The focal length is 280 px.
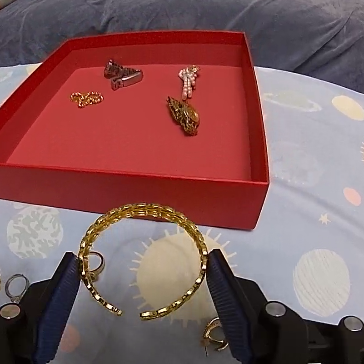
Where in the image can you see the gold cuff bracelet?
[145,247]

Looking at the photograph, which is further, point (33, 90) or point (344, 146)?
point (33, 90)

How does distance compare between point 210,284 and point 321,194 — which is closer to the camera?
point 210,284

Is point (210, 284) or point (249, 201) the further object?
point (249, 201)

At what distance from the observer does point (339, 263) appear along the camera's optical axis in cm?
17.1

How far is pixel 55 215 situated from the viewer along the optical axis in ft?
0.659

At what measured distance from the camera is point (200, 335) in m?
0.148

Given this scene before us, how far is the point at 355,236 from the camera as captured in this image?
0.183 metres

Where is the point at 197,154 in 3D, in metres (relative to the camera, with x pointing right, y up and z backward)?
(0.013, 0.023, -0.238)

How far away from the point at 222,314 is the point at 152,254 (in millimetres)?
95

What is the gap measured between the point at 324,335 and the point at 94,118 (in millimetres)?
277

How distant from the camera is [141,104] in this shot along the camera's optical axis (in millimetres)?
293

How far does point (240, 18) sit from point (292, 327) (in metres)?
0.747

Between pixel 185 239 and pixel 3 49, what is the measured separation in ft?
3.458

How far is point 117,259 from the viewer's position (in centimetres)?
18.0

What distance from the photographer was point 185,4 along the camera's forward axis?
651 mm

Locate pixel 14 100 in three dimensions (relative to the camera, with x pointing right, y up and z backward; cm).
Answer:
(-17.1, 8.6, -24.5)

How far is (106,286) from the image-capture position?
0.168 m
